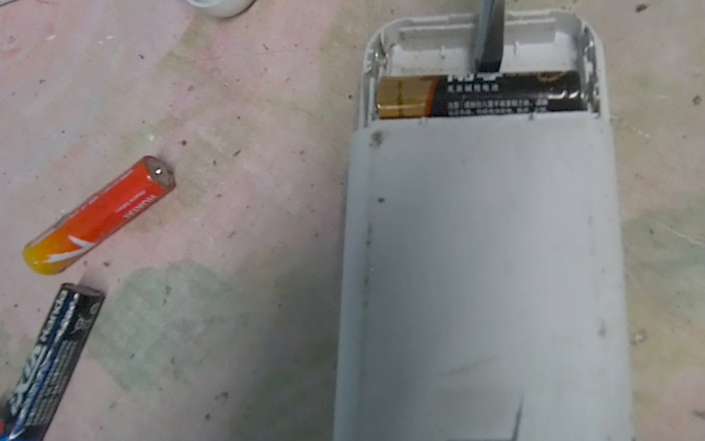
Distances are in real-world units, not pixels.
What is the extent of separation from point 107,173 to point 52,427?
0.066 m

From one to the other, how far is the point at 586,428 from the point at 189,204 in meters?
0.119

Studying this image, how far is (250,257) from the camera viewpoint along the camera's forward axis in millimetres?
146

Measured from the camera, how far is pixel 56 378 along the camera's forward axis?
160mm

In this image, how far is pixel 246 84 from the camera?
160 millimetres

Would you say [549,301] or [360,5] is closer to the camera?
[549,301]

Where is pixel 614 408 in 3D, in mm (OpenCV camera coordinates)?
(44, 30, 80)

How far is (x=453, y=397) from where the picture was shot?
88 millimetres

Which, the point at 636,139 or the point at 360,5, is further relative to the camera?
the point at 360,5

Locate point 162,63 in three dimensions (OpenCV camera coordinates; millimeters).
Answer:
(-55, -45, 178)

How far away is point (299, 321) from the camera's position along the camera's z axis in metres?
0.134

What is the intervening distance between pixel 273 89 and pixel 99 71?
68mm

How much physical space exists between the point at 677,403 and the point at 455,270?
5.0 centimetres

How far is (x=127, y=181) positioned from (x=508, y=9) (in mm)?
110

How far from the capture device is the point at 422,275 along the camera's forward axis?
3.73 inches

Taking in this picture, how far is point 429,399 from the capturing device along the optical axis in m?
0.089

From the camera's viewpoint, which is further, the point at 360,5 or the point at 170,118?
the point at 170,118

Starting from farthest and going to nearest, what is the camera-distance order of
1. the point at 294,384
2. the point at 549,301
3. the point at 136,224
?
1. the point at 136,224
2. the point at 294,384
3. the point at 549,301

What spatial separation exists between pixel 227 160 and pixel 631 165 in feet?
0.353

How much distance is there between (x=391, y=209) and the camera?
100mm

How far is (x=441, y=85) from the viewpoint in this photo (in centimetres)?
11.0

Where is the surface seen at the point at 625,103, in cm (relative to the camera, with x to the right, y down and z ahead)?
(6.1, -2.4, 10.5)

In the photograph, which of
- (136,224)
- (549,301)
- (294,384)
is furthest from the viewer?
(136,224)
